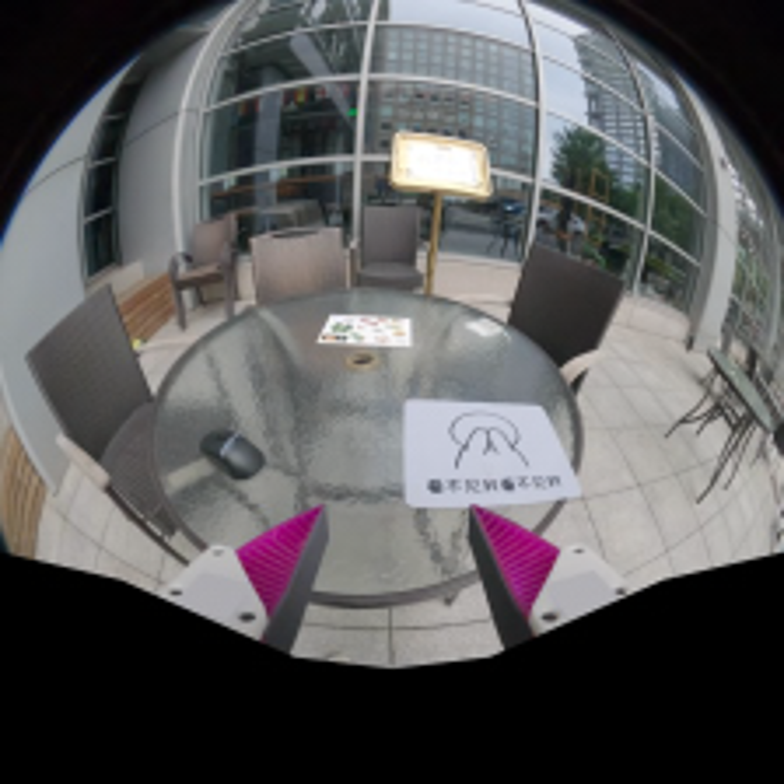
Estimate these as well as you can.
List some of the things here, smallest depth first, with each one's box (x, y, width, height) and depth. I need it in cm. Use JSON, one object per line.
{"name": "black computer mouse", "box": [200, 430, 66, 50], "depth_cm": 38.1}
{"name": "white mouse pad", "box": [402, 399, 179, 109], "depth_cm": 43.2}
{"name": "black metal table", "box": [154, 290, 427, 316], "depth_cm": 45.7}
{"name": "white sticker sheet", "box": [318, 315, 95, 31], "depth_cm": 72.2}
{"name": "gold sign stand", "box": [388, 133, 106, 165], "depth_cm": 100.2}
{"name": "brown wicker chair", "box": [508, 245, 115, 147], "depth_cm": 114.1}
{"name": "brown wicker chair", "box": [252, 228, 94, 76], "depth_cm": 142.3}
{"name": "wooden bench", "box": [116, 273, 59, 67], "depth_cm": 220.1}
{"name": "brown wicker chair", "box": [168, 214, 70, 115], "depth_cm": 245.8}
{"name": "brown wicker chair", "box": [354, 206, 70, 84], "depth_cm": 253.9}

